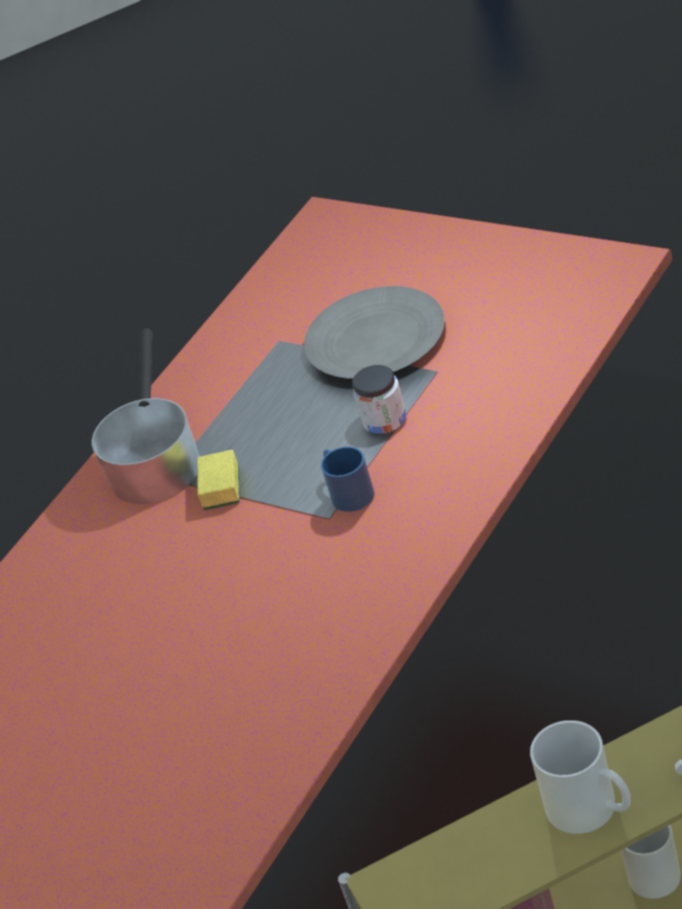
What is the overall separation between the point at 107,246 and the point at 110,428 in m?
2.012

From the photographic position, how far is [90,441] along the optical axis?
496.4cm

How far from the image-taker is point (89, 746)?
10.454 feet

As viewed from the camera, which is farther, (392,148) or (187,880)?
(392,148)

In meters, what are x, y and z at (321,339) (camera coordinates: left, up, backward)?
(0.035, 0.209, -3.786)

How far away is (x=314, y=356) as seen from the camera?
3.743 meters

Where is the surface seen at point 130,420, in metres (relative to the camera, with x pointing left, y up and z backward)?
(0.371, 0.060, -3.658)

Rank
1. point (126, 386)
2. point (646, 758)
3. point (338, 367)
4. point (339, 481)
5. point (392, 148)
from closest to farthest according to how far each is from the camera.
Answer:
point (646, 758), point (339, 481), point (338, 367), point (126, 386), point (392, 148)

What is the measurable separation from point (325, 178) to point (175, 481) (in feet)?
7.123

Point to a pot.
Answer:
[146, 443]

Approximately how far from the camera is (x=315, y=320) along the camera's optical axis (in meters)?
3.815

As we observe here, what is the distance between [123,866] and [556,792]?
0.743 m

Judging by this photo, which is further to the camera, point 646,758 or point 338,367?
point 338,367

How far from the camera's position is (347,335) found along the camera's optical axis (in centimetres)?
379.1

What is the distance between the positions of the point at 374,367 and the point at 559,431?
1.141 meters

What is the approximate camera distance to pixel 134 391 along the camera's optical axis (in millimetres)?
5069

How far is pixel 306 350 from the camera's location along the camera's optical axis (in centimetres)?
375.6

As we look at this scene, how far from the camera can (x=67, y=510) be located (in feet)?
11.864

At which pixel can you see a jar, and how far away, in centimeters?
[378, 399], 351.6 centimeters
